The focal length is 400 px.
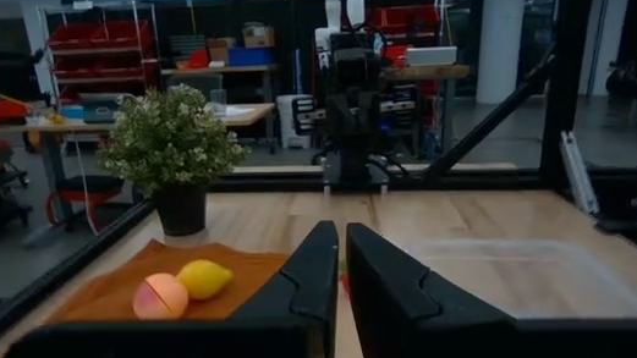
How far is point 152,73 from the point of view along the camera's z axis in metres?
4.713

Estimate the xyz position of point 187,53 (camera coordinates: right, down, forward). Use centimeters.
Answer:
(-162.4, -156.2, 483.6)

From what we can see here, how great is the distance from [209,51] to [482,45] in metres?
3.314

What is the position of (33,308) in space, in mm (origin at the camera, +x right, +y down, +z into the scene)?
(-319, 145, 429)

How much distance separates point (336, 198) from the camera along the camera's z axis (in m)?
0.740

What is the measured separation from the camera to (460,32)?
4845mm

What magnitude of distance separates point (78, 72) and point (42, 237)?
9.050ft

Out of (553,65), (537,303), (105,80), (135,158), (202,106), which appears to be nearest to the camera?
(537,303)

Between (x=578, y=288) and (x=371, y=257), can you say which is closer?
(x=371, y=257)

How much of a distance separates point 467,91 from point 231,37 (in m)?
3.021

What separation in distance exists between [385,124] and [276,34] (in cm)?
456.1

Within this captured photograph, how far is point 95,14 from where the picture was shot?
4.828 meters

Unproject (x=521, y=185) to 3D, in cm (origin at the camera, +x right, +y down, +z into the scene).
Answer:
(38.1, 1.1, 75.4)

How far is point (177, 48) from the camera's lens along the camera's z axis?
4.827 meters

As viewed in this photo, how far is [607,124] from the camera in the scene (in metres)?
4.731

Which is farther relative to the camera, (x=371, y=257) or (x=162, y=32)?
(x=162, y=32)

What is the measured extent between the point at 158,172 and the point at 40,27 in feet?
18.694

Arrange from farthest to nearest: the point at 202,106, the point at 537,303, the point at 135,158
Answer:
the point at 202,106
the point at 135,158
the point at 537,303

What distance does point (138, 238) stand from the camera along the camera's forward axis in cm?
60.2

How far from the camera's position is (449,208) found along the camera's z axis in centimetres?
67.9

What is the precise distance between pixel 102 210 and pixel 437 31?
3.222m

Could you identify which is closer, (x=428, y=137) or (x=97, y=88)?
(x=428, y=137)

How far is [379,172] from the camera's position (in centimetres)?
79.2
